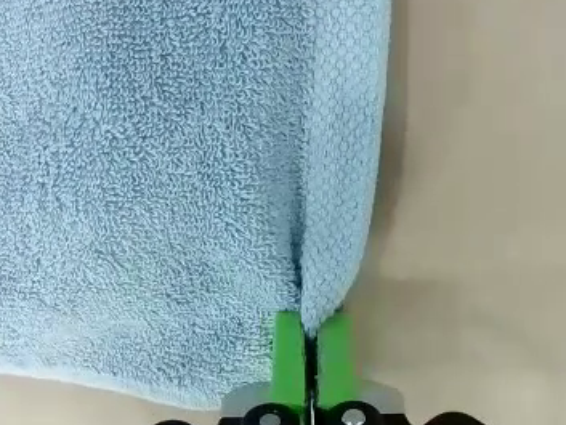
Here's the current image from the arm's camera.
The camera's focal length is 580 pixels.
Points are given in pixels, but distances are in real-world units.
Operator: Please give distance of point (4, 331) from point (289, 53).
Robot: 0.129 m
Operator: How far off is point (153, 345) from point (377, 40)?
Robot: 0.107 m
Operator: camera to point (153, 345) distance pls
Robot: 0.168 m
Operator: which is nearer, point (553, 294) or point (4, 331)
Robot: Point (553, 294)
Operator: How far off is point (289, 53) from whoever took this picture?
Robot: 0.130 m
